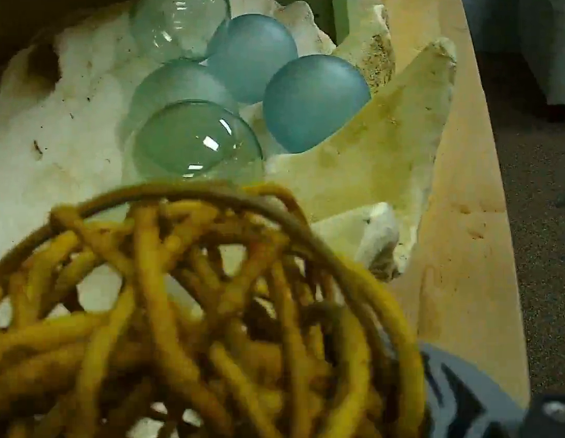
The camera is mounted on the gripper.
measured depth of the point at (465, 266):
41.2 cm
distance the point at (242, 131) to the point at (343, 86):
9.5 cm
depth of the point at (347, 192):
36.3 cm
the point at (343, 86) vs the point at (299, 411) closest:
the point at (299, 411)
